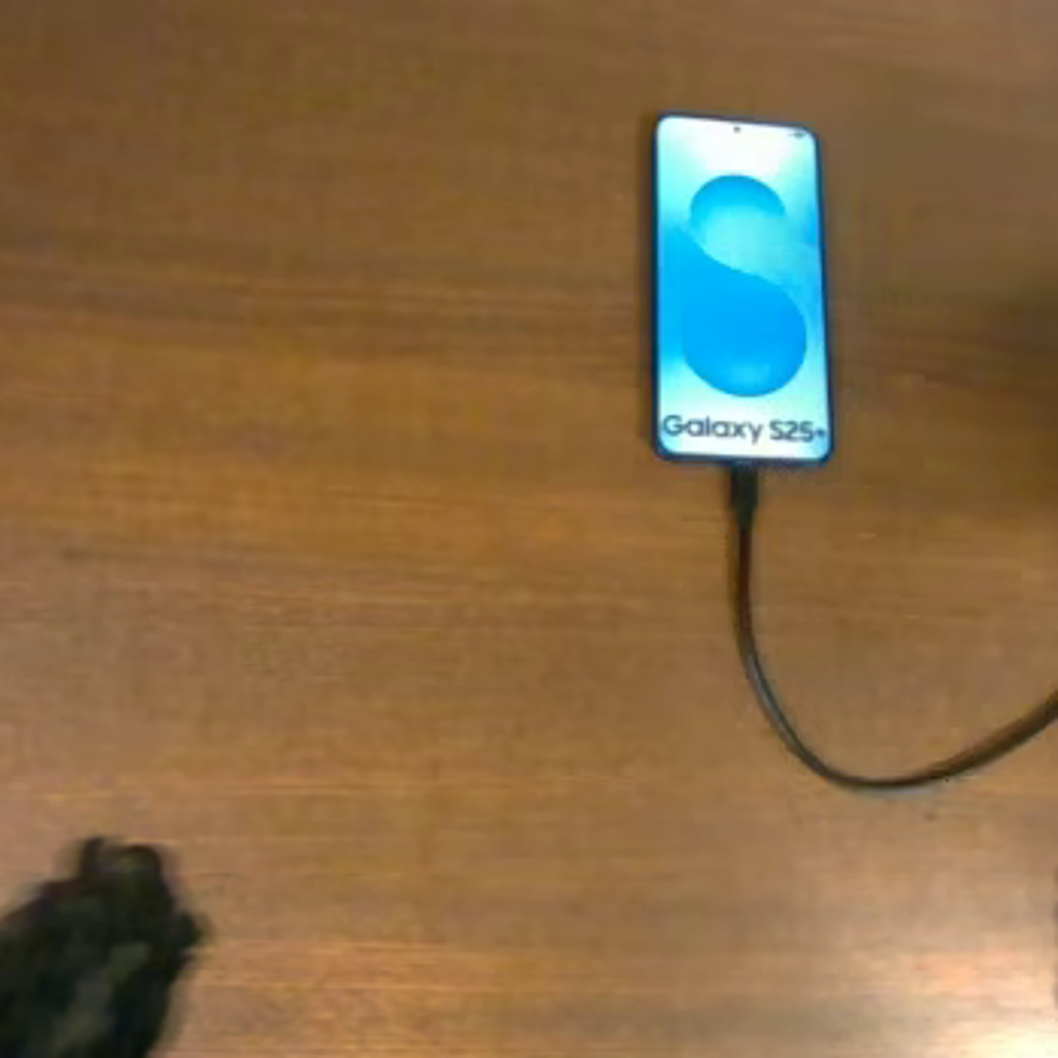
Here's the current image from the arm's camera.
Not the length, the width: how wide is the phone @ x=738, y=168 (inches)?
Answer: Best guess: 2.9 inches.
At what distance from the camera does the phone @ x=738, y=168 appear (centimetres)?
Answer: It's 43.1 centimetres away.
